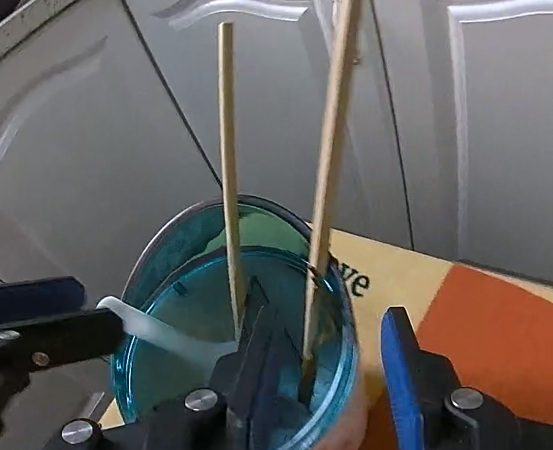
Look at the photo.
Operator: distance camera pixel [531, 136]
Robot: roughly 41.7 cm
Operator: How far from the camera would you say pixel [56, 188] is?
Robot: roughly 62.6 cm
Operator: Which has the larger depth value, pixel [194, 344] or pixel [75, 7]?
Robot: pixel [75, 7]
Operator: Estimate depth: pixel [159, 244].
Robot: roughly 20.7 cm
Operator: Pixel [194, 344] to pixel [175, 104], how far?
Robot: roughly 66.3 cm
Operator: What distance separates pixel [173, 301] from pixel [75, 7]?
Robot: roughly 57.7 cm
